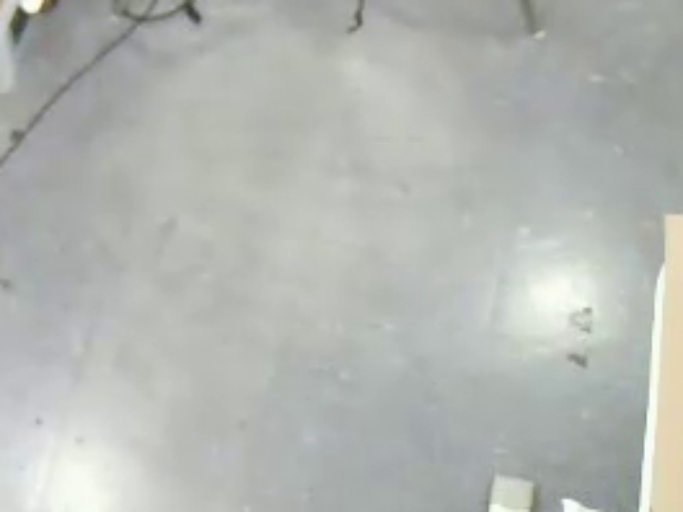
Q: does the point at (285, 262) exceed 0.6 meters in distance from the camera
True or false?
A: True.
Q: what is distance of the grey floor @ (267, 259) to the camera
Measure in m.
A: 1.451 meters.
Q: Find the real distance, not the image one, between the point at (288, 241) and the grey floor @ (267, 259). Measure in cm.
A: 4.4 centimeters.
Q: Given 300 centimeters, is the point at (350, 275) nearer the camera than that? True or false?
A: True.
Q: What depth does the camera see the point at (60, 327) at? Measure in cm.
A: 139.1 centimeters.
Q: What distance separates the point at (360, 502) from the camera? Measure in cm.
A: 130.6 centimeters.
